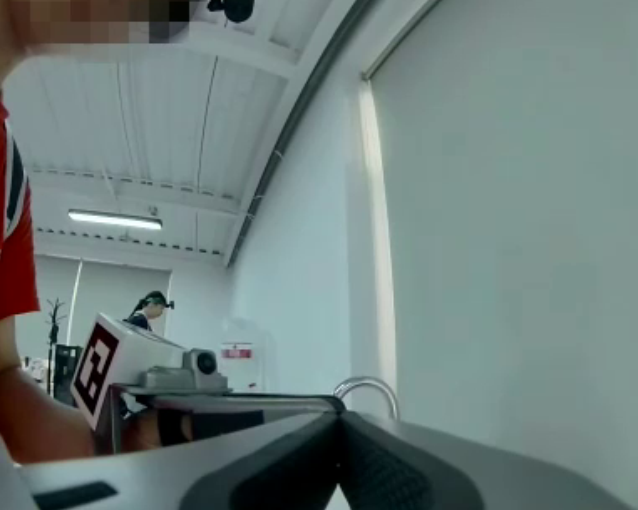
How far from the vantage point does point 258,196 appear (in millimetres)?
2709

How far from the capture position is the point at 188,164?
242.2cm

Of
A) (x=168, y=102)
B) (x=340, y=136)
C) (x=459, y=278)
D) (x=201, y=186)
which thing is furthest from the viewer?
(x=201, y=186)

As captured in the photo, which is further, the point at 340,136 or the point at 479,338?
the point at 340,136

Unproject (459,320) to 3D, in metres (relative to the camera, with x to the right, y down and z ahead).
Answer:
(0.365, 0.163, 0.582)

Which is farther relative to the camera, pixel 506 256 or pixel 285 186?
pixel 285 186

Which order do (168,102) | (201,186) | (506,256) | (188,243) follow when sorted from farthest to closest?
(188,243), (201,186), (168,102), (506,256)

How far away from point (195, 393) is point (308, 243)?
41.79 inches

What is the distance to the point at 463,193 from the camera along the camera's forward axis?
655 millimetres

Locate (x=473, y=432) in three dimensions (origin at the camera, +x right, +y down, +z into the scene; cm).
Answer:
(37.0, 42.0, 45.3)

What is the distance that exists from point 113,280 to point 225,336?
3.681 metres

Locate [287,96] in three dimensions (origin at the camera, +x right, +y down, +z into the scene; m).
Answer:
(-0.219, -1.067, 1.583)

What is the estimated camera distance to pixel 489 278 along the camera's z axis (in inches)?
20.97

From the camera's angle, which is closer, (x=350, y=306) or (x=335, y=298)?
(x=350, y=306)

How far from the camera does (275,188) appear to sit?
7.042ft

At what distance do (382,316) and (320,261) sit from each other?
0.357m

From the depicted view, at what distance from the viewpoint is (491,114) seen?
59.7 cm

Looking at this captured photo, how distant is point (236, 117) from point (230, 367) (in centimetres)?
190.4

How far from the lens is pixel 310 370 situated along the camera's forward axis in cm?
95.9

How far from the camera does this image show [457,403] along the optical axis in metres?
0.516

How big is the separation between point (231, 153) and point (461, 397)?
2537mm

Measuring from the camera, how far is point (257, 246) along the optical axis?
2.442 meters

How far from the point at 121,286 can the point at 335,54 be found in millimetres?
4562
